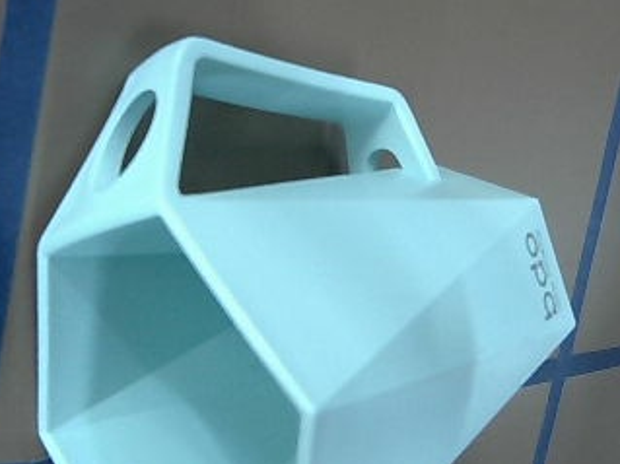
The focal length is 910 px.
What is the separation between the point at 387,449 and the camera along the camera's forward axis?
0.595ft

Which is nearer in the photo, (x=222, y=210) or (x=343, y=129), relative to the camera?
(x=222, y=210)

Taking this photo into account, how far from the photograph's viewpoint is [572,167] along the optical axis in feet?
1.137

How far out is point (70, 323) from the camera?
0.207 meters

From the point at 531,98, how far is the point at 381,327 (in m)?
0.160

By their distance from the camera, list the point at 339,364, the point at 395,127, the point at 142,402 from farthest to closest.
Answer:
the point at 395,127 > the point at 142,402 > the point at 339,364

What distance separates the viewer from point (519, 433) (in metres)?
0.375

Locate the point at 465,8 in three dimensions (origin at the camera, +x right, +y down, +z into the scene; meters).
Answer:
(0.048, -0.069, 0.275)

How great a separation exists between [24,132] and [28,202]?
0.016 m

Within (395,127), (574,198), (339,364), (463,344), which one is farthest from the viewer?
(574,198)

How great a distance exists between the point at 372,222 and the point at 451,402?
0.141ft

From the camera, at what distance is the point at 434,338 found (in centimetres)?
19.4

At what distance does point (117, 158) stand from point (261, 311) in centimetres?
6.0

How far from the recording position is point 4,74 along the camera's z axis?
18.5 centimetres

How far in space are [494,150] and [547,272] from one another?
0.252 ft

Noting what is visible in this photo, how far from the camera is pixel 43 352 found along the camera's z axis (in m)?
0.206

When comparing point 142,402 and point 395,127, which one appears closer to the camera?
point 142,402

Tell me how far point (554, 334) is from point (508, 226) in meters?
0.032

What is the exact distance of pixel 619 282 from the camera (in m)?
0.403

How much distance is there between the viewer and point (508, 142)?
0.312 metres

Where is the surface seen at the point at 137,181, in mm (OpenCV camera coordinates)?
(-33, -10, 178)

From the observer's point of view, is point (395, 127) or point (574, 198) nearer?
point (395, 127)

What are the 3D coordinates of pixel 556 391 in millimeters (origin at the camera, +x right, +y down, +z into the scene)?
(105, 68, 387)
